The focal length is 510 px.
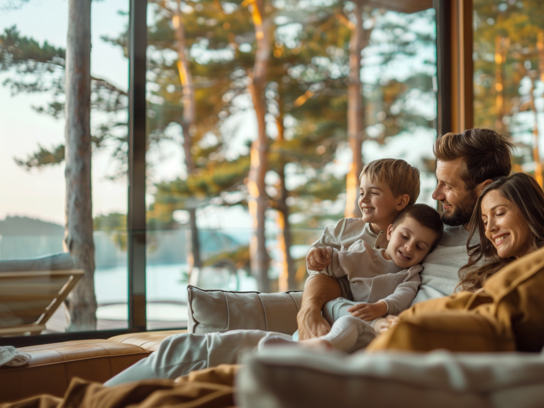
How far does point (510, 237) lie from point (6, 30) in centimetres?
318

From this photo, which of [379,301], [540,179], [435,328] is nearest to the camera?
[435,328]

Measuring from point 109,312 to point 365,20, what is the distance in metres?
9.19

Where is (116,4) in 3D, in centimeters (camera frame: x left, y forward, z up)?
(110, 363, 142)

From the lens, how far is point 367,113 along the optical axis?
11.2 metres

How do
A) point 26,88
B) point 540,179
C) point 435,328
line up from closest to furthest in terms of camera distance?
1. point 435,328
2. point 26,88
3. point 540,179

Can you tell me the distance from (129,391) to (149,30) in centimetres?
981

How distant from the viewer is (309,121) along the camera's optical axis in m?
11.4

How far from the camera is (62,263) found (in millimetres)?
3173

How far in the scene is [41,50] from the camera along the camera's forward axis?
333cm

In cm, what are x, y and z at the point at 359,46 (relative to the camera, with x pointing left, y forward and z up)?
(-188, 1087, 340)

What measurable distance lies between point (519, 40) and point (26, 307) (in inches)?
214

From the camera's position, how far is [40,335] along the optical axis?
2.85 metres

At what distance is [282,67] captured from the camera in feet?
36.2

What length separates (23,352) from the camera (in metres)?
1.91

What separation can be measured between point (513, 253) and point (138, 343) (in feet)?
4.90

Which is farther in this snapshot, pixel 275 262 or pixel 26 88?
pixel 275 262

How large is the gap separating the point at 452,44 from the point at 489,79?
2320 mm

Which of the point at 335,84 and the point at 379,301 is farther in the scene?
the point at 335,84

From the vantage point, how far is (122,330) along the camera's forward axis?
3.06 metres

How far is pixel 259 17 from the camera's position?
35.2ft

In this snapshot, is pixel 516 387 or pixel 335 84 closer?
pixel 516 387

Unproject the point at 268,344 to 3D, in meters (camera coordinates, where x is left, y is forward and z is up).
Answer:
(0.01, 1.25, -0.35)
